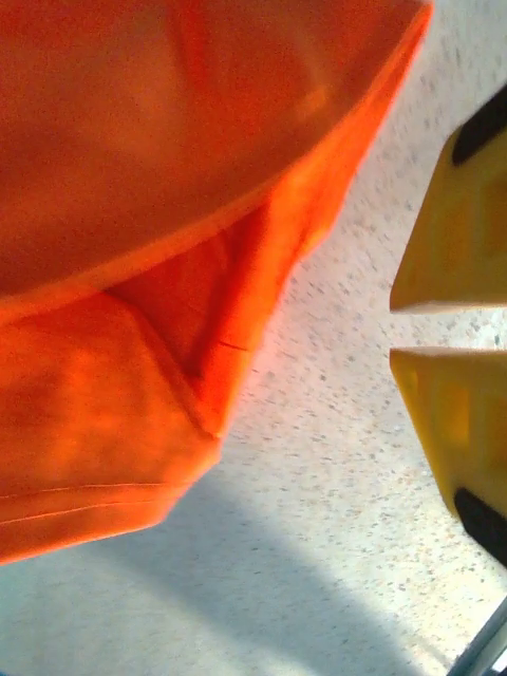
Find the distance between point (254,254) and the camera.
24.8 centimeters.
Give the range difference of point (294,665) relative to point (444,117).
17.9 centimeters.
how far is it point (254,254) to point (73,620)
47.0 centimeters.
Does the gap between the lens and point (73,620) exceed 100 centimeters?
No.
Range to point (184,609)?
40.7 centimeters.
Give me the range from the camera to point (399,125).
22.4 centimeters.
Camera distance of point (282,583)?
36.3 centimeters.
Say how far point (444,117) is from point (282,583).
37.3 centimeters.
